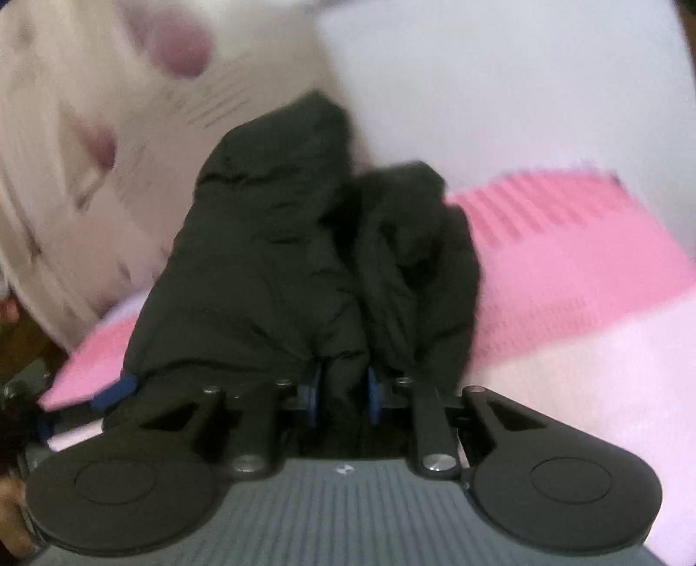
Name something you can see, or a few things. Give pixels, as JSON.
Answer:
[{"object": "cream quilt", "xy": [78, 144]}, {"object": "pink bedspread", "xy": [565, 261]}]

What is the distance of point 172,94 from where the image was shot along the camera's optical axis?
15.23 inches

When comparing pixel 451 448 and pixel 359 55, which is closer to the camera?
pixel 451 448

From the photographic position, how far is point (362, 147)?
402 mm

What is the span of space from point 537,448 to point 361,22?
435 mm

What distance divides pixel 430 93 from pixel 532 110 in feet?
0.450

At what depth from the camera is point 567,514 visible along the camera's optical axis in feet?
0.113

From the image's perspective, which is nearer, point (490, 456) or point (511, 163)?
point (490, 456)

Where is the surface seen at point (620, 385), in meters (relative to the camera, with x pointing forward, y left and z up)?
(0.131, -0.157, -0.052)

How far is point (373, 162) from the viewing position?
1.357 ft

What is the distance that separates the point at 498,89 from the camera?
1.049ft

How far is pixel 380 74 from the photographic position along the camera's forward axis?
1.102 ft

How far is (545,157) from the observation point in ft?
1.155

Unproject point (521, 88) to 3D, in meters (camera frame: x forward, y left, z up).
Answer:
(0.306, -0.220, 0.263)

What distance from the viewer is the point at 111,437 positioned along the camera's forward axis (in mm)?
52

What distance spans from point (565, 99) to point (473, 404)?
430mm

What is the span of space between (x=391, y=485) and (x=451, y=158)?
0.430 metres

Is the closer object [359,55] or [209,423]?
[209,423]
